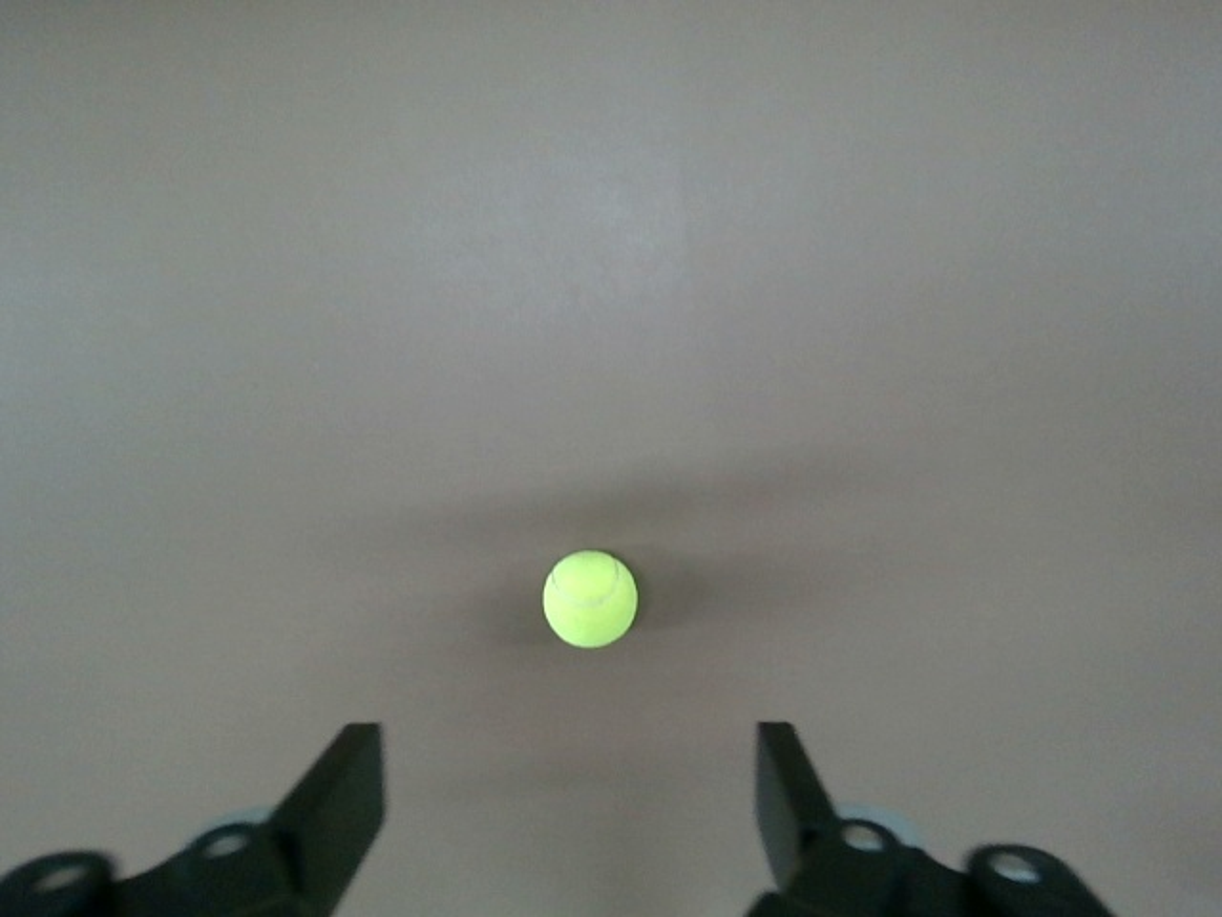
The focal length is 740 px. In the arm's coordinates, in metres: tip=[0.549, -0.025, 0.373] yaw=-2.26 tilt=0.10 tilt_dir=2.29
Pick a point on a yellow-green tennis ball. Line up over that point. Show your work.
Yellow-green tennis ball: at (592, 587)
Where the gripper would land: (611, 454)
Error right in the picture: about -0.013 m
Error up in the picture: about -0.079 m
Picture right, in the arm's axes = (cos(yaw), sin(yaw)) = (cos(-2.26), sin(-2.26)) = (-0.636, -0.772)
Picture up, in the arm's axes = (-sin(yaw), cos(yaw)) = (0.772, -0.636)
Move = error right * picture right + error up * picture up = -0.013 * (-0.636, -0.772) + (-0.079) * (0.772, -0.636) = (-0.053, 0.060) m
New position = tip + move = (0.549, -0.025) + (-0.053, 0.060) = (0.496, 0.035) m
Length of the move = sqrt((-0.053)^2 + 0.060^2) = 0.080 m
Lined up already (within 0.02 m)? 0.080 >= 0.02, so no
